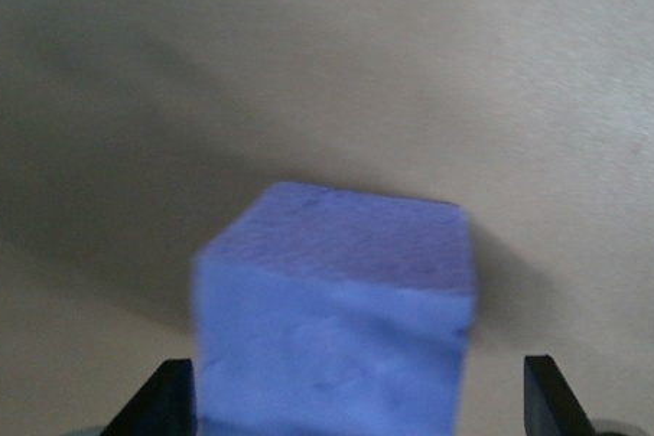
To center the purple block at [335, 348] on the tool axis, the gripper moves 0 cm to the left and 3 cm up.
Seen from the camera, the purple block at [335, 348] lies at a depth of 11 cm.
